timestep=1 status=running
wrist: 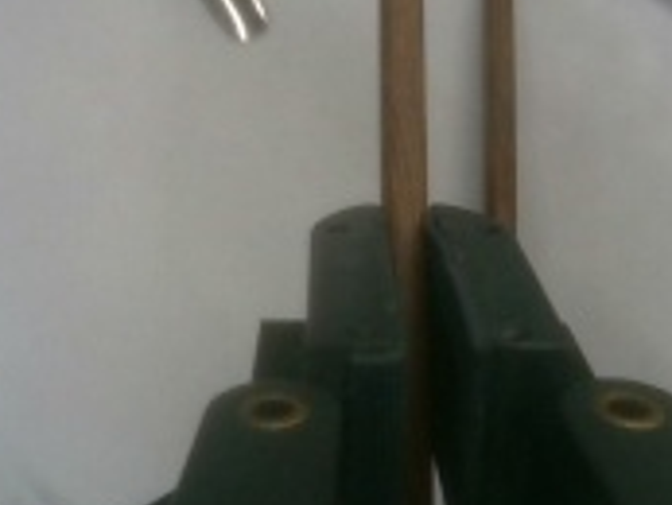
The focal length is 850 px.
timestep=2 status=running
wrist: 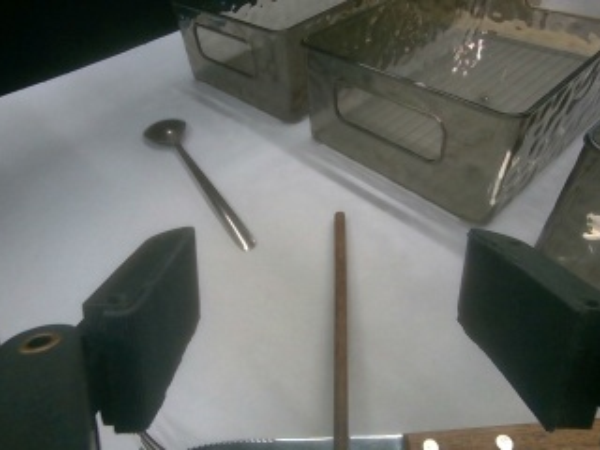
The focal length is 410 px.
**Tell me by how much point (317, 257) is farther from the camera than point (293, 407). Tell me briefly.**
Around 60mm, I think.

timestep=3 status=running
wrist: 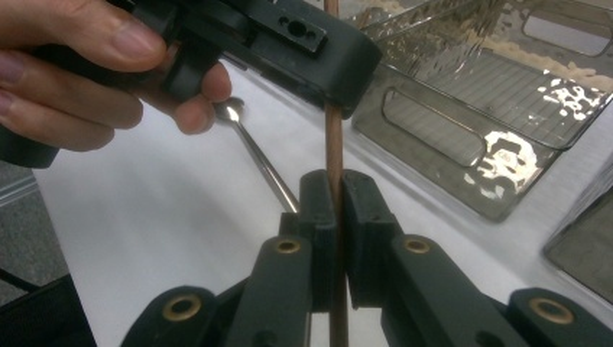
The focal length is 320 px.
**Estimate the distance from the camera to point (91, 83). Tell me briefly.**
Roughly 134mm from the viewpoint.

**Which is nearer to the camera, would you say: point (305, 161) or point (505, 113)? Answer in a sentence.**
The nearer one is point (305, 161).

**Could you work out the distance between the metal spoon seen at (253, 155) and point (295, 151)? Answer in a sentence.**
I'd say 37mm.

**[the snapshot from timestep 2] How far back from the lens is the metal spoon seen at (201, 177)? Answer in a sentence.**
I'd estimate 300mm.

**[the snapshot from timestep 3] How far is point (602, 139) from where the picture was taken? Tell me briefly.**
294mm from the camera.

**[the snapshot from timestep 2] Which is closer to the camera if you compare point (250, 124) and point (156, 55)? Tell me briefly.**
Point (250, 124), it seems.

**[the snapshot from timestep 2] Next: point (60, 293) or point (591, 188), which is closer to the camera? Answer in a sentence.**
Point (591, 188) is nearer the lens.

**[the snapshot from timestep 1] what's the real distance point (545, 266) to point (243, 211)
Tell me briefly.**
Looks like 62mm.

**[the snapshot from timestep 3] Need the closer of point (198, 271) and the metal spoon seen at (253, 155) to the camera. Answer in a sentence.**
Point (198, 271) is closer.

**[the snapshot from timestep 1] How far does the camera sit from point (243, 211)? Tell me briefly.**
Depth: 171mm.

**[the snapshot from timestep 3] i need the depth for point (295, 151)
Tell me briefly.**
Depth: 279mm.

